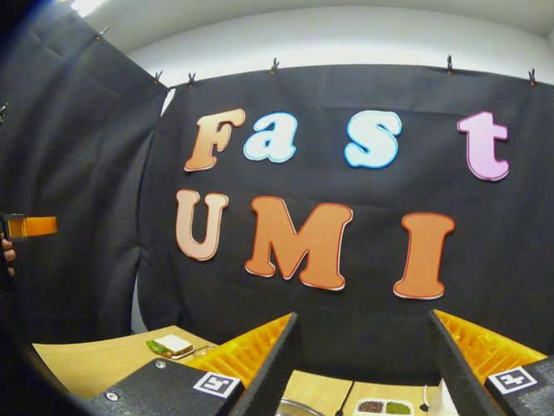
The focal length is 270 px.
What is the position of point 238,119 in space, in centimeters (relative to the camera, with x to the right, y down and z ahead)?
(-18.9, -43.1, 113.2)

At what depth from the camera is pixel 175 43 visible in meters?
2.60

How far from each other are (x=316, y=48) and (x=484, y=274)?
205.4 cm

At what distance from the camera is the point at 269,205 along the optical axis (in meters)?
0.97

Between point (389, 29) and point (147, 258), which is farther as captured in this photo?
point (389, 29)

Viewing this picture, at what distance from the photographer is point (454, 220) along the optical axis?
69.8cm

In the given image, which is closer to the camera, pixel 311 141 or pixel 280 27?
pixel 311 141

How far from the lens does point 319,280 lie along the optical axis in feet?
2.83

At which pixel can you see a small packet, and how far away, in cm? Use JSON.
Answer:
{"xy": [173, 346], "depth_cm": 81.1}

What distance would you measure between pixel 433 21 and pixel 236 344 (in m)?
2.54

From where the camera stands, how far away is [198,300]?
1.09m

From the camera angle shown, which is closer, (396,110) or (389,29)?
(396,110)

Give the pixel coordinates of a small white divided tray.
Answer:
[383, 414]

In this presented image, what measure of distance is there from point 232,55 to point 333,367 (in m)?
2.63

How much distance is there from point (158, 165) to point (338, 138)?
93.4cm

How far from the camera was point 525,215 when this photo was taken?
0.59 m

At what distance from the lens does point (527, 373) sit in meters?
0.04

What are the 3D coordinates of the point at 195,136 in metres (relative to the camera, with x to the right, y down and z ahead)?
(-0.418, -0.380, 1.240)

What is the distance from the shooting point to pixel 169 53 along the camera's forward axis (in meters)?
2.58
